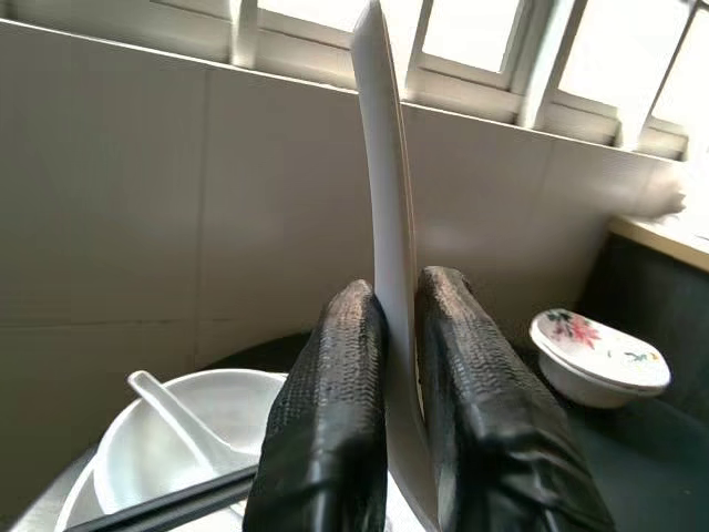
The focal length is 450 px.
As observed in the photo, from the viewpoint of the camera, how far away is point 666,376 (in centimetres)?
43.4

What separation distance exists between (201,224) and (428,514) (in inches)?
13.37

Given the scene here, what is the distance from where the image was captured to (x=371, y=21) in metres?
0.083

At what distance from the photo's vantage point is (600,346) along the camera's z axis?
49.7cm

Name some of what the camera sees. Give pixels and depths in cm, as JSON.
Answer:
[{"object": "white spoon", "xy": [186, 418], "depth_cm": 26.3}]

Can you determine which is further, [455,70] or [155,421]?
[455,70]

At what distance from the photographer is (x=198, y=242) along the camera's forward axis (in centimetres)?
38.8

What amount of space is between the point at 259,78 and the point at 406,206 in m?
0.312

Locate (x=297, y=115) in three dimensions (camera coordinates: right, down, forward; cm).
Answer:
(-4.7, -12.1, 37.6)

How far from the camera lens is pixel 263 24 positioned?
1.337 feet

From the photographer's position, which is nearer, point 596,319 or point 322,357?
point 322,357

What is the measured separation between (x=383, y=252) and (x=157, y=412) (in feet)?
0.724

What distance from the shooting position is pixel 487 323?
0.238ft

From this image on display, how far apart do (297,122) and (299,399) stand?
34.7 centimetres

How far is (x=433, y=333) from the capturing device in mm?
75

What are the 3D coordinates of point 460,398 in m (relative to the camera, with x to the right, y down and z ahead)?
(0.015, 0.019, 0.061)

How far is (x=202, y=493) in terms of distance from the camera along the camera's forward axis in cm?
19.5

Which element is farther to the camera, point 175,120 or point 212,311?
point 212,311
